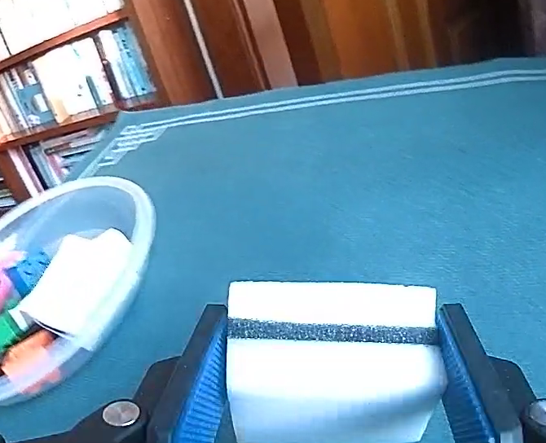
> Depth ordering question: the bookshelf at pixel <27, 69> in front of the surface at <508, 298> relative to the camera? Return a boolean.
False
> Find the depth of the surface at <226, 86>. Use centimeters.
138 centimeters
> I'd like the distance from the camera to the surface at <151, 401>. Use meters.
0.09 meters
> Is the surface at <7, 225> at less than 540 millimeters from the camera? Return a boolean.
True
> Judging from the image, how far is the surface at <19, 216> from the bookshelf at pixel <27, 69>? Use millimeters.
1176 millimeters
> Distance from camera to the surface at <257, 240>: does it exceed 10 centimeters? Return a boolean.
True
